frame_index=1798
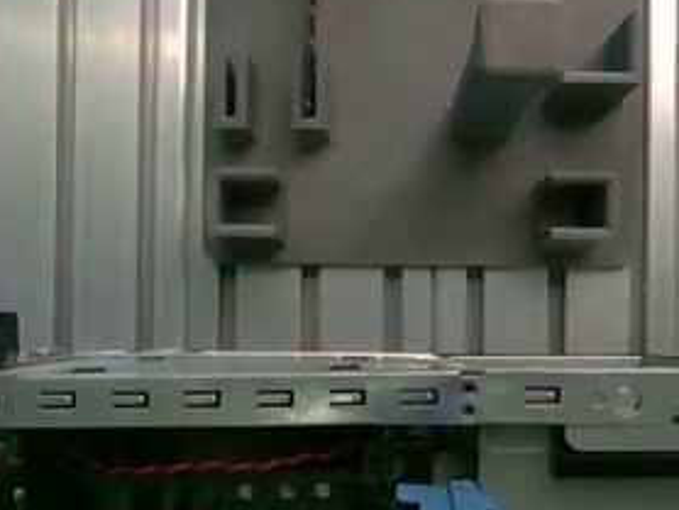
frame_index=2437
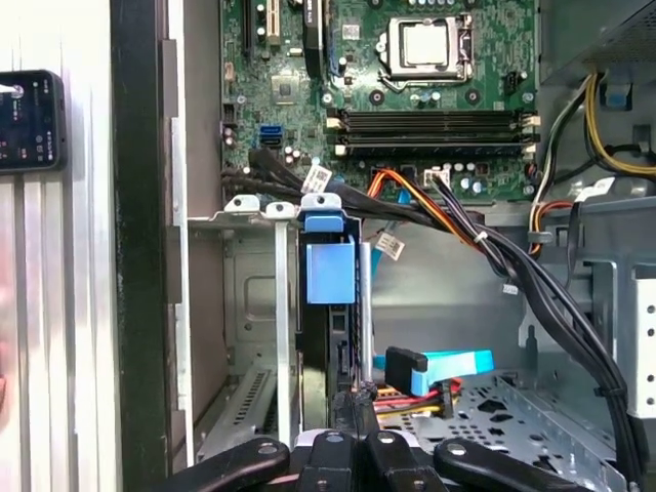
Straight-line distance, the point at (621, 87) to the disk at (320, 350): 330 millimetres.
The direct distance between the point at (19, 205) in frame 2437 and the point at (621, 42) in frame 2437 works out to 458 millimetres.
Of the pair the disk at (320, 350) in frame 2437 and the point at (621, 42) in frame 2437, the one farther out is the point at (621, 42) in frame 2437.
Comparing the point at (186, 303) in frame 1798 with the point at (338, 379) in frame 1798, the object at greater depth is the point at (186, 303) in frame 1798.
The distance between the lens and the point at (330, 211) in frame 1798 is 461 millimetres.
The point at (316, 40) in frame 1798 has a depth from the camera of 465 millimetres.
